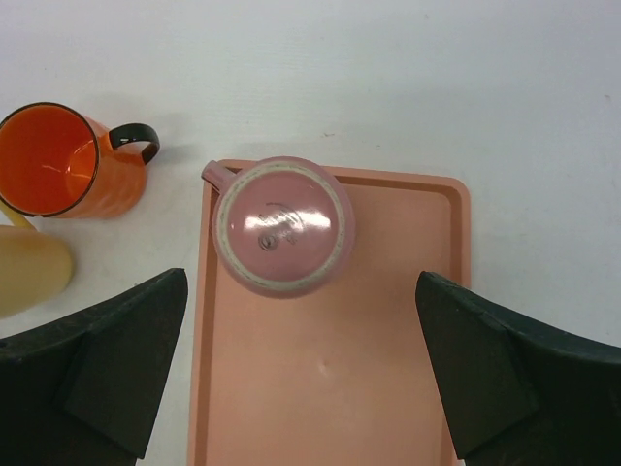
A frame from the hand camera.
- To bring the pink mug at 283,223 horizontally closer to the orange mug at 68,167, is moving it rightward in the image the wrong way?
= yes
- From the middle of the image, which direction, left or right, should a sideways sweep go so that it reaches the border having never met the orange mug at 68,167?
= right
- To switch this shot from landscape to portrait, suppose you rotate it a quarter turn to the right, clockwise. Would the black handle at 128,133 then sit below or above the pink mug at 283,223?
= above
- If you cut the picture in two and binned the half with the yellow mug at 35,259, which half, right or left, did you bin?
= left
